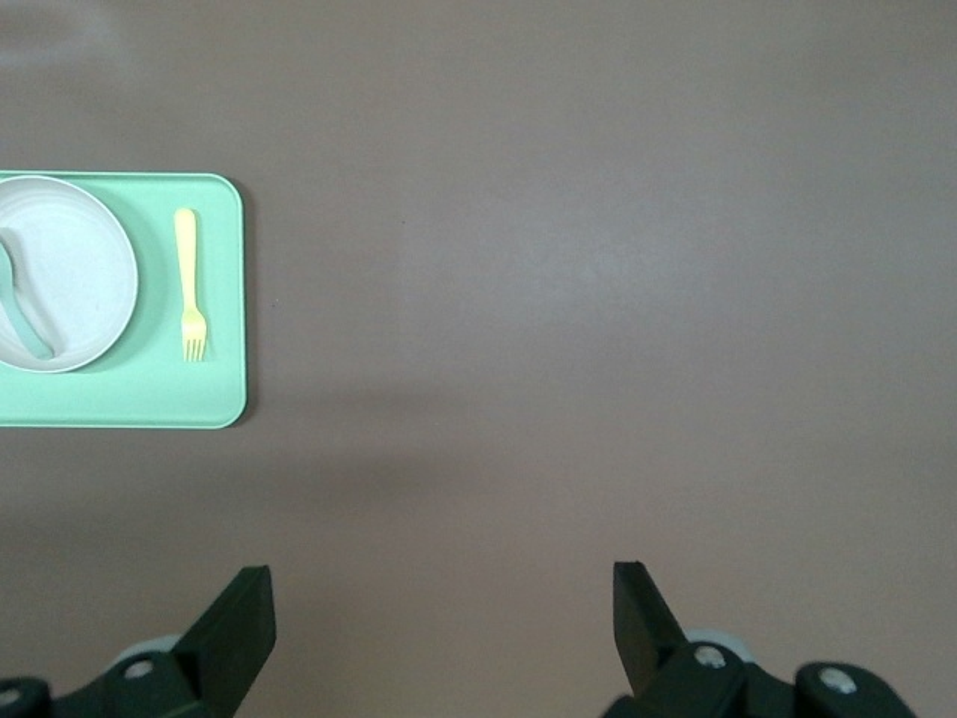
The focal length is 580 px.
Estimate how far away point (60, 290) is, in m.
0.602
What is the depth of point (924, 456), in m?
0.625
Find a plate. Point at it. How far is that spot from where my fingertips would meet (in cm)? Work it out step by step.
Where the fingertips would meet: at (444, 572), depth ≈ 16.4 cm
Plate: at (82, 269), depth ≈ 60.1 cm
Forward = object depth − fingertip depth = 60.1 − 16.4 = 43.7 cm
Right of the fingertips ≈ -40.8 cm
Down from the fingertips ≈ -15.6 cm
Straight-line distance = √(forward² + right² + down²) = √(43.7² + (-40.8)² + (-15.6)²) = 61.8 cm
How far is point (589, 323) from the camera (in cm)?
61.3
